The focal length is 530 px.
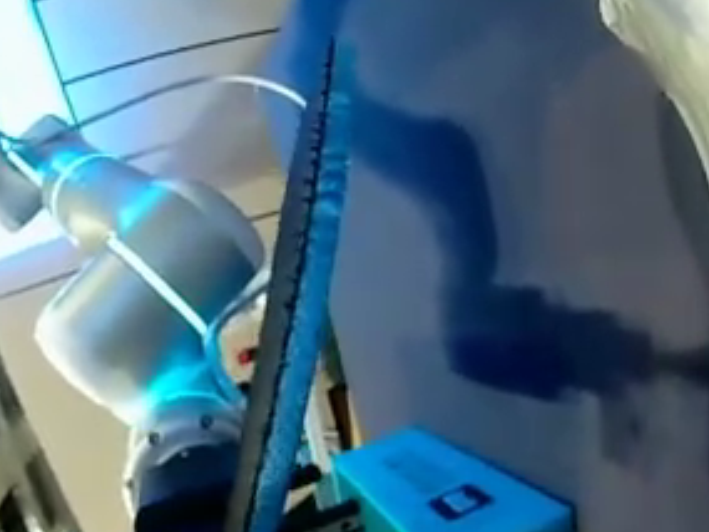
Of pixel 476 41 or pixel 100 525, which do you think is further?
pixel 100 525

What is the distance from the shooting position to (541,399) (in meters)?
0.459

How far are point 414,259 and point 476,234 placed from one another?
15.0 cm

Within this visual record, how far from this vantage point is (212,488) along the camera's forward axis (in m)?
0.219

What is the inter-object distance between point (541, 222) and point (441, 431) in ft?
1.191

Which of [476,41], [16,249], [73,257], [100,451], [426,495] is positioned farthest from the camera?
[100,451]

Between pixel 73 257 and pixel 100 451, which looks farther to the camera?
pixel 100 451

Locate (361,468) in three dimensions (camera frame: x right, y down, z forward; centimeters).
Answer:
(1.9, 25.8, 65.2)

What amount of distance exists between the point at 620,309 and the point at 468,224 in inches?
7.74

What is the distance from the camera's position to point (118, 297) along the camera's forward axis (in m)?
0.337

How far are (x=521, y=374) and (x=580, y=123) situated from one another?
244 mm

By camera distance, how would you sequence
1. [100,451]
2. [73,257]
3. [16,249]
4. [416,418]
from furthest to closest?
[100,451] → [73,257] → [16,249] → [416,418]

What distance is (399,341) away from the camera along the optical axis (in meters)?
0.748

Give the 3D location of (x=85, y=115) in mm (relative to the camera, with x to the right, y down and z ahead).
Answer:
(-1076, -673, 1952)

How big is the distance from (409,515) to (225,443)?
0.295 meters

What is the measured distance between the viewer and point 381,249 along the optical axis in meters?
0.725

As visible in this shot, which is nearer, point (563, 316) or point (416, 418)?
point (563, 316)

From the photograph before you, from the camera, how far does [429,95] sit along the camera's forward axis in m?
0.505

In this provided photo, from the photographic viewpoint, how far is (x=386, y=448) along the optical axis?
0.699 meters

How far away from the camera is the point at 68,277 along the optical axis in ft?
6.677

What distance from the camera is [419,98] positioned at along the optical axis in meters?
0.521

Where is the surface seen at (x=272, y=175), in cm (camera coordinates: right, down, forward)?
(-34.8, -40.2, 229.5)

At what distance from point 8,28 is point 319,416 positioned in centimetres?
169.3
